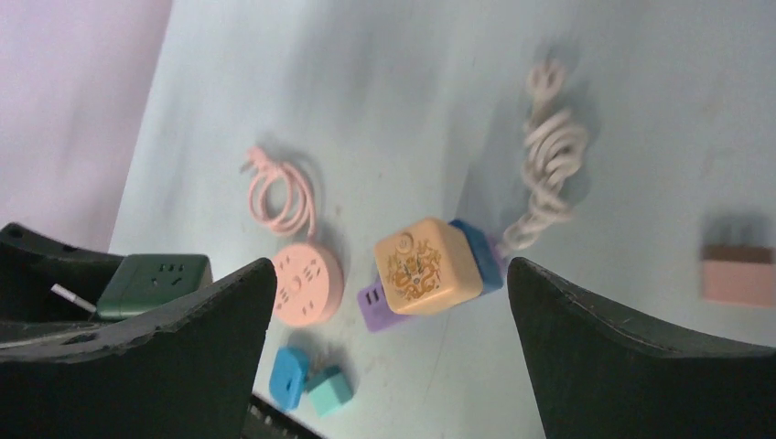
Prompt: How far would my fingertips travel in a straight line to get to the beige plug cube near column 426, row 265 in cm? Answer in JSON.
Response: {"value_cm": 12.3}

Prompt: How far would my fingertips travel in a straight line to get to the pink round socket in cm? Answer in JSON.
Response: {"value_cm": 33.8}

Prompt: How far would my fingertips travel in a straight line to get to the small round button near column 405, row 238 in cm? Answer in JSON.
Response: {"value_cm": 13.0}

